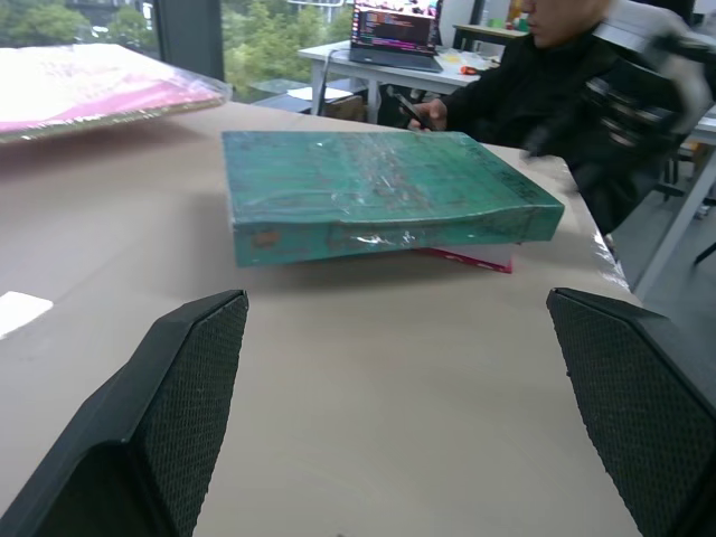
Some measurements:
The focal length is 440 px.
Relative to the camera, pixel [404, 154] sits at a depth of 374 mm.
The front-to-back separation from pixel [218, 415] back to pixel [499, 238] is 225 mm.
The picture puts pixel [479, 293] at a depth of 286 mm.
Relative to the camera, pixel [191, 194] sits at a depth of 374 mm.
From the camera's viewpoint, the closer of pixel [680, 356] and pixel [583, 20] is pixel [680, 356].
The Euclidean distance from pixel [583, 20] to pixel [680, 356] measures 1034 mm.
Going straight from pixel [218, 415] to pixel [404, 154] covers 325 mm.
